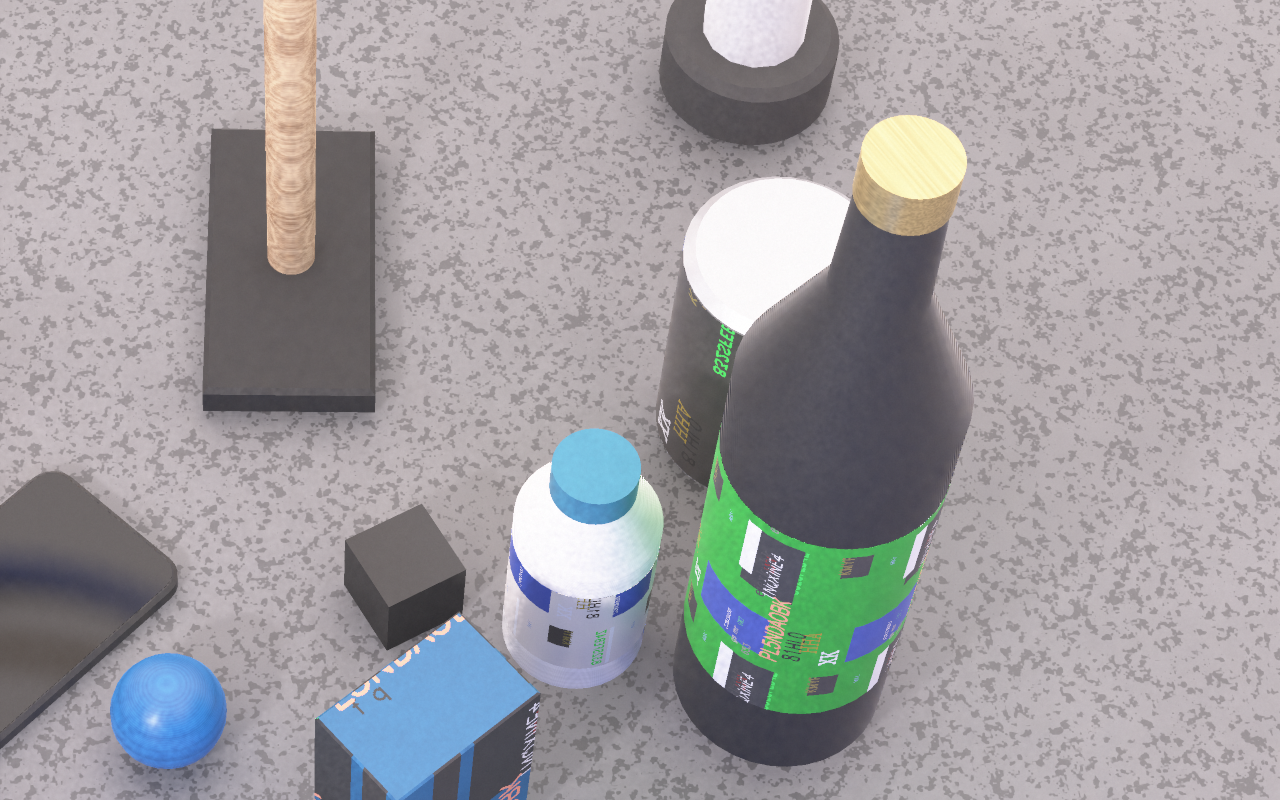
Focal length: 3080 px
I want to know how far the bottle at (x=582, y=562) is from the camera. Report lengths in cm. Tell me briefly.
=> 103.6 centimeters or so.
The ball at (x=168, y=711) closer than 200 centimeters to the lens? Reply YES or NO.
=> YES
Find the distance between the spot at pixel (x=964, y=115) and the camera. Report lengths in cm. Tell me briefly.
=> Roughly 126.7 centimeters from the viewpoint.
What distance is the cube at (x=404, y=576) from the camera at, in cm? Tell me briefly.
=> Roughly 108.5 centimeters.
